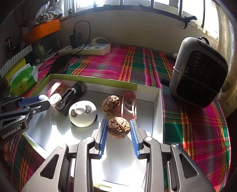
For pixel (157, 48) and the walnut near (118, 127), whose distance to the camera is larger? pixel (157, 48)
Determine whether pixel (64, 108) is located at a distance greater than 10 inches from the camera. no
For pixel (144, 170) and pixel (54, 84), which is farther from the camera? pixel (54, 84)
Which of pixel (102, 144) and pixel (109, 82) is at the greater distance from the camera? pixel (109, 82)
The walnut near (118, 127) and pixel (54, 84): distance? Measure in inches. 6.2
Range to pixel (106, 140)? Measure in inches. 4.6
